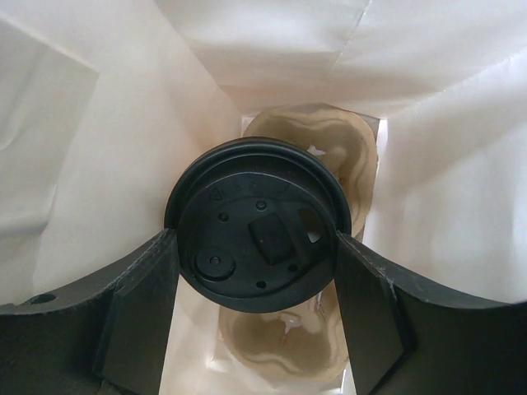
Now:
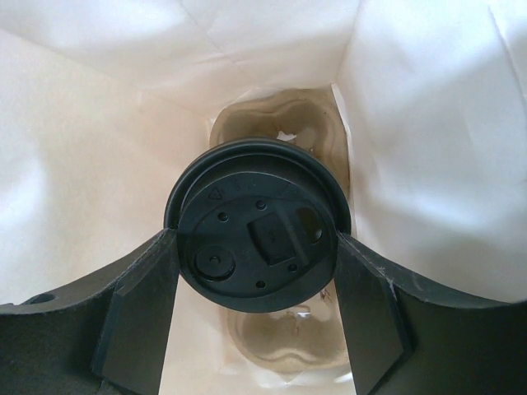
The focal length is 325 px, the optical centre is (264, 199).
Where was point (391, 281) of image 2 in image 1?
on the gripper
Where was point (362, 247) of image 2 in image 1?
on the gripper
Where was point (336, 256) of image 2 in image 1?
on the gripper
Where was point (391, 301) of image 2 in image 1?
on the gripper
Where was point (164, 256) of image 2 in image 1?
on the gripper
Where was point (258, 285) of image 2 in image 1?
moved
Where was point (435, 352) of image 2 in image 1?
on the gripper
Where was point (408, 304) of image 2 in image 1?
on the gripper
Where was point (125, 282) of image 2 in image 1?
on the gripper
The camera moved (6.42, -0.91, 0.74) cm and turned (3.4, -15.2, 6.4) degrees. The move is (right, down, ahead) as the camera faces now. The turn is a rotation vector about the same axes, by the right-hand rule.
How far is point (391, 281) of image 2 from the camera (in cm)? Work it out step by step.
In image 1: it moves with the camera, so can't triangulate
Depth by eye ≈ 8.7 cm
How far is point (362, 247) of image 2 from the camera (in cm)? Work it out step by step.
In image 1: it moves with the camera, so can't triangulate
Depth by eye ≈ 12.0 cm
